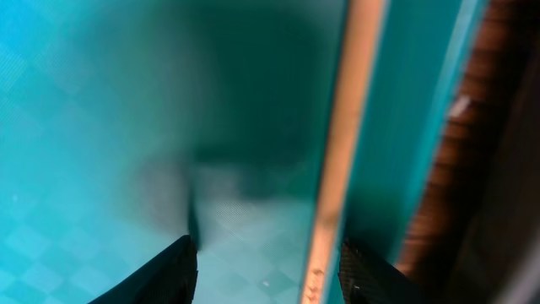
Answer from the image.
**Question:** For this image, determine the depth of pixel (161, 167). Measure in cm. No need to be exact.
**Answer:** 9 cm

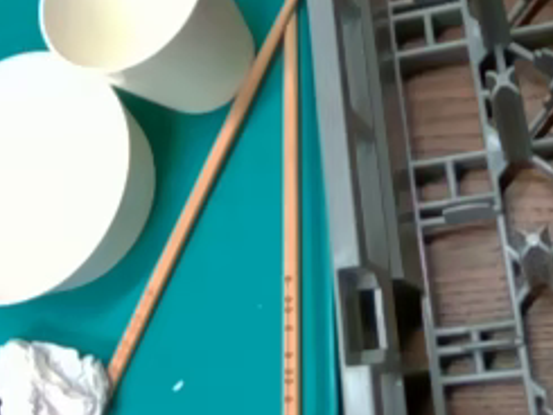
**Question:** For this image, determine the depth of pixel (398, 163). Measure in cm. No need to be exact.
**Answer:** 31 cm

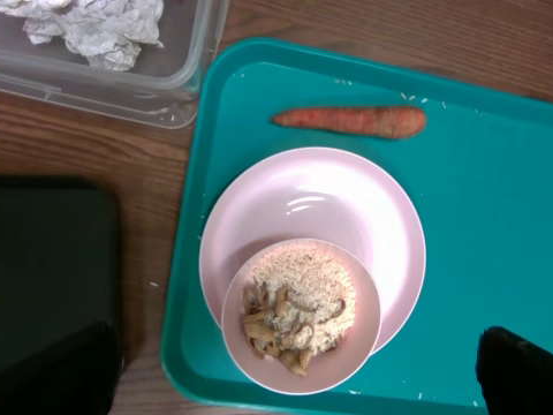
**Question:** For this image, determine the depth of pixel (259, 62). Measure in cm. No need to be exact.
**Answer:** 31 cm

